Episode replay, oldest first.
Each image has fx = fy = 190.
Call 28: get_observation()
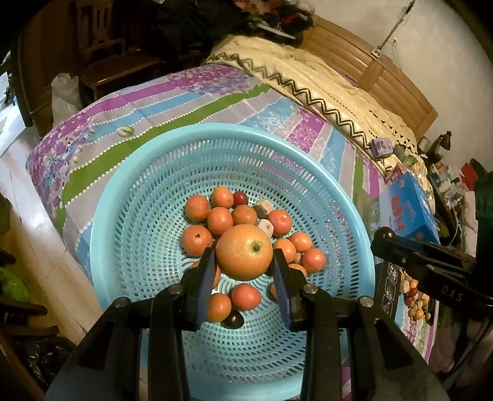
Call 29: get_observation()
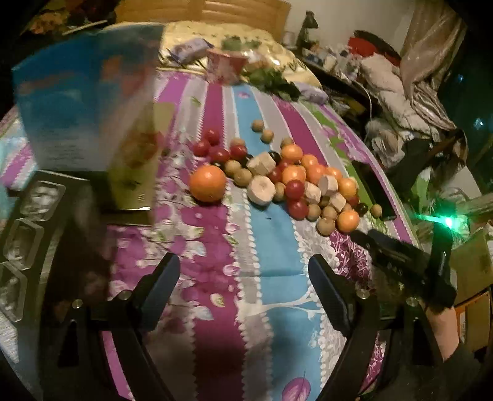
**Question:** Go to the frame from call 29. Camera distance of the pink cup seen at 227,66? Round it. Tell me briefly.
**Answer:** The camera is 42 cm from the pink cup seen at 227,66.

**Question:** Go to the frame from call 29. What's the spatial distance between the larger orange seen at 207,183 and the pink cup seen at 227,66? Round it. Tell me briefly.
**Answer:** That's roughly 42 cm.

